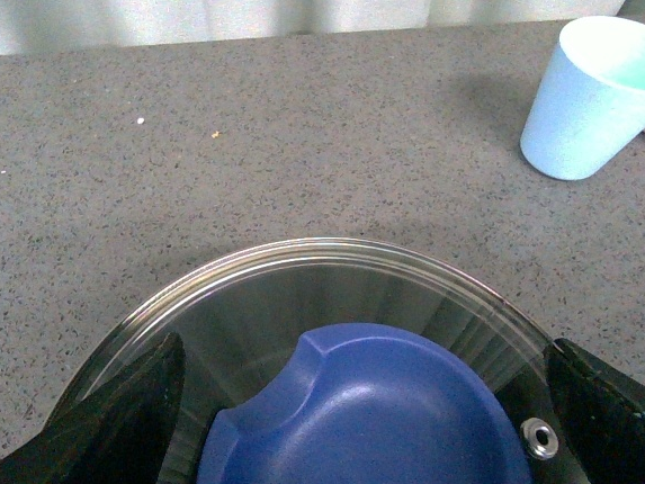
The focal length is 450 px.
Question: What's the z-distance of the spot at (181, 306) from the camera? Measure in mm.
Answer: Around 143 millimetres.

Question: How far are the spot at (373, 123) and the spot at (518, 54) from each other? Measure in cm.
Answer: Around 17.5 centimetres.

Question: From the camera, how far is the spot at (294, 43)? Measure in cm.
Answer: Around 39.8 centimetres.

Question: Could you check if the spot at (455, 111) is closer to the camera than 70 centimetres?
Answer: Yes.

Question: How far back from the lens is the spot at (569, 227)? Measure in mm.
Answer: Around 292 millimetres.

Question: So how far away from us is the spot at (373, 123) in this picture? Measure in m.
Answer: Around 0.340 metres.

